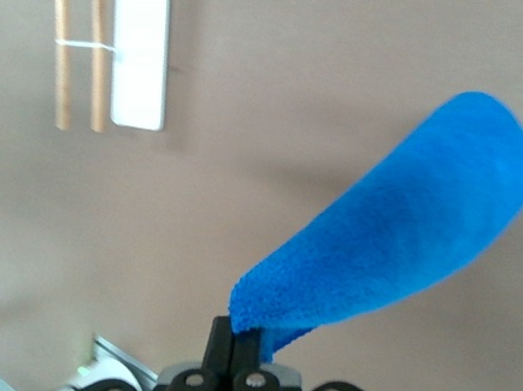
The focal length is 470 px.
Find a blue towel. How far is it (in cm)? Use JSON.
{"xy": [416, 220], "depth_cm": 18.9}
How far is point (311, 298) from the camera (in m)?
0.16
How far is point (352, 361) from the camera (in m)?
0.60
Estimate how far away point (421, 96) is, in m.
0.52
